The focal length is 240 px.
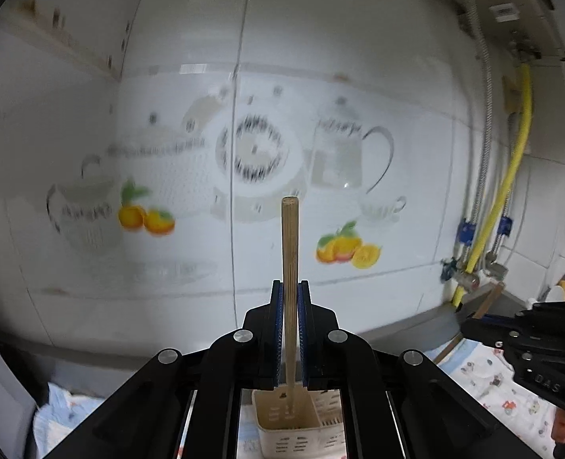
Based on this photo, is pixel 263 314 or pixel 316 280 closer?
pixel 263 314

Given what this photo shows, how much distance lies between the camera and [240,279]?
0.918ft

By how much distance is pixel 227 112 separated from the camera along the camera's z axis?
0.715 feet

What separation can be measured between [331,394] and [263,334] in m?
0.257

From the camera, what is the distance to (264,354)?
0.074 meters

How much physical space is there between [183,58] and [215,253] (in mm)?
212

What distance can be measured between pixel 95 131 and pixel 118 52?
0.278 ft

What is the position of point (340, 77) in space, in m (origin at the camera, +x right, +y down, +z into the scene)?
(0.064, -0.172, 0.233)

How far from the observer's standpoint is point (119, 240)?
0.226 metres

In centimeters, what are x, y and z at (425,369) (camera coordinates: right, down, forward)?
(4.4, 4.4, 5.8)

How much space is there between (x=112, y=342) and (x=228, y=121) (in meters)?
0.330

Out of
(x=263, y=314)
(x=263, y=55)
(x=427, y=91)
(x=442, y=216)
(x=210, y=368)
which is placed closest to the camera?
(x=210, y=368)

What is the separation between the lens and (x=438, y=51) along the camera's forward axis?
9.73 inches

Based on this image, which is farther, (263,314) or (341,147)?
(341,147)

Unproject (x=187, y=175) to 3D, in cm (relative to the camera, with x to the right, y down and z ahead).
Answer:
(-9.5, -5.4, 22.7)

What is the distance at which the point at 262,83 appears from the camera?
21.6cm

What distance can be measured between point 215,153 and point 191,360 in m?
0.200

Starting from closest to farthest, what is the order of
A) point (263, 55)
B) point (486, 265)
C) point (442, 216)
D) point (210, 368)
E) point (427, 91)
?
point (210, 368)
point (263, 55)
point (427, 91)
point (442, 216)
point (486, 265)

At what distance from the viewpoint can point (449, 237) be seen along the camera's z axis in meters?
0.364

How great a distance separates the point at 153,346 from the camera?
27.8 cm

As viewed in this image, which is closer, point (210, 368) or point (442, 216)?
point (210, 368)

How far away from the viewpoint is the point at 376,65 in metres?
0.237

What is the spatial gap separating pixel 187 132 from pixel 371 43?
24.6cm
